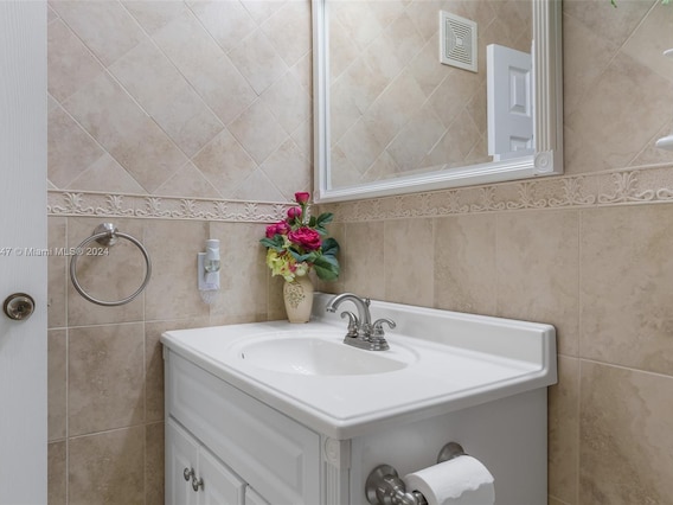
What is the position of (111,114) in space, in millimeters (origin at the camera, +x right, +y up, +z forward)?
(-643, 395, 1373)

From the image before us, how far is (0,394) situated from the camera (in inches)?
44.6

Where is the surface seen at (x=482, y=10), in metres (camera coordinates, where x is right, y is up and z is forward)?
(0.36, 0.60, 1.19)

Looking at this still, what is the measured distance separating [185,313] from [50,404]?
42 centimetres

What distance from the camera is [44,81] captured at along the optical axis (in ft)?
3.91

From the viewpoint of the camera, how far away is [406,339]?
50.6 inches

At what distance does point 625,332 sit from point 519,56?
0.64 m

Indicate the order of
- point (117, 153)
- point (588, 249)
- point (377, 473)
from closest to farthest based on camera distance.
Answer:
point (377, 473) → point (588, 249) → point (117, 153)

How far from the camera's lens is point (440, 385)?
89 cm

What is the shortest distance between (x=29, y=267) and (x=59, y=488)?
621 millimetres

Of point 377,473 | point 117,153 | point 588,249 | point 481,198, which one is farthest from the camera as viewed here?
point 117,153

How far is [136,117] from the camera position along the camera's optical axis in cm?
141

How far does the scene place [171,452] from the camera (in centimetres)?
140

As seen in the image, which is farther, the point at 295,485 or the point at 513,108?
the point at 513,108

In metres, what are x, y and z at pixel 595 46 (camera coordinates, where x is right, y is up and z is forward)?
(0.52, 0.41, 0.96)

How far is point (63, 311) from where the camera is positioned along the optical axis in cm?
131

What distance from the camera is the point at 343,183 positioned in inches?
64.9

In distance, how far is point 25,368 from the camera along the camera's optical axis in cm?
116

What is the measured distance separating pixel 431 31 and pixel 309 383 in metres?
1.03

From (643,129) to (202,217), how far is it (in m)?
1.18

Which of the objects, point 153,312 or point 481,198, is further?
point 153,312

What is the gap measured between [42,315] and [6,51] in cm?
64
